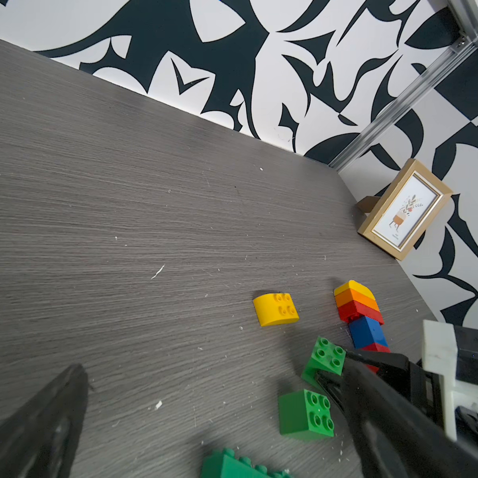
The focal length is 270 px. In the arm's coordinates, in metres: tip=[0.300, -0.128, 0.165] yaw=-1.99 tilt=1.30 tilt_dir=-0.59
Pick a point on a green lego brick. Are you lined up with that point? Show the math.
Green lego brick: at (305, 407)
Going straight down, the gripper lands at: (101, 446)
Offset right in the image ~ 0.172 m
Offset up in the image ~ 0.035 m
Image right, in the arm's axes = (cos(yaw), sin(yaw)) = (cos(-1.99), sin(-1.99)) = (-0.407, -0.913)
Image up, in the arm's axes = (-sin(yaw), cos(yaw)) = (0.913, -0.407)
Move = offset right * image right + offset up * image up = 0.172 * (-0.407, -0.913) + 0.035 * (0.913, -0.407) = (-0.038, -0.171) m
Target = tip + move = (0.300, -0.128) + (-0.038, -0.171) = (0.262, -0.299) m
Length of the move = sqrt((-0.038)**2 + (-0.171)**2) = 0.175 m
Lined up (within 0.02 m)? 0.175 >= 0.02, so no
